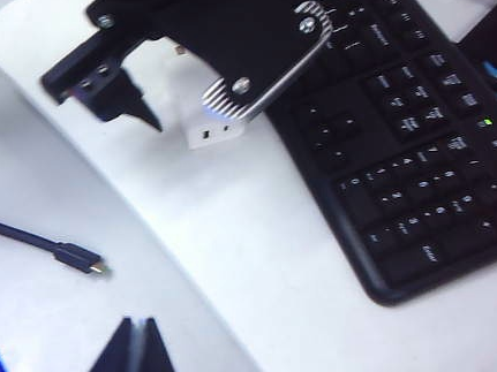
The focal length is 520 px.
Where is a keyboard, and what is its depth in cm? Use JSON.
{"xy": [427, 181], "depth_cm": 35.1}
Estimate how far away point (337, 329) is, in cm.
33.0
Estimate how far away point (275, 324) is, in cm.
33.4
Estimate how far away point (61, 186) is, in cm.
41.8
